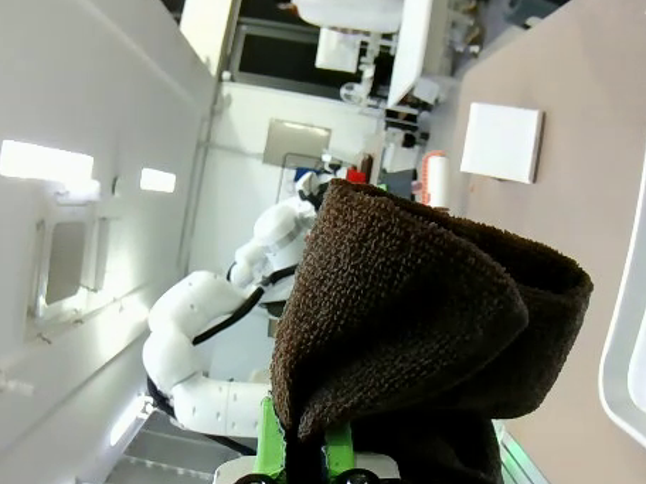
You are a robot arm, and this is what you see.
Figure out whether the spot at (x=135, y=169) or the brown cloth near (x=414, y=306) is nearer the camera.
The brown cloth near (x=414, y=306)

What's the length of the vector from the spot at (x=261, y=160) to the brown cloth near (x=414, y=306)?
591 cm

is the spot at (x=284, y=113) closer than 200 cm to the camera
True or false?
False

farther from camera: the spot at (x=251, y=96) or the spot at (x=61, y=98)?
The spot at (x=251, y=96)

